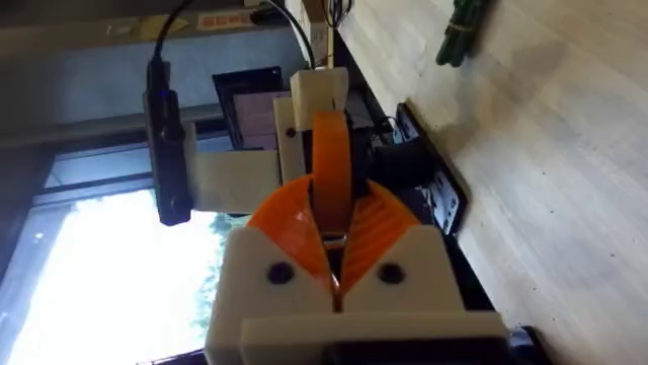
the point at column 375, row 51–the dark green vegetable at column 461, row 29 distance: 31 cm
measured distance the point at column 25, row 317 to the point at column 616, row 77: 355 cm
more remote of the dark green vegetable at column 461, row 29 and the point at column 127, row 149: the point at column 127, row 149
nearest to cam (the point at column 25, row 317|the point at column 616, row 77): the point at column 616, row 77
the point at column 85, row 222 camera distance: 306 cm
d(the point at column 10, row 296, the point at column 82, row 30): 203 cm
straight-line distance the point at column 85, row 222 to the point at column 127, row 149: 69 cm
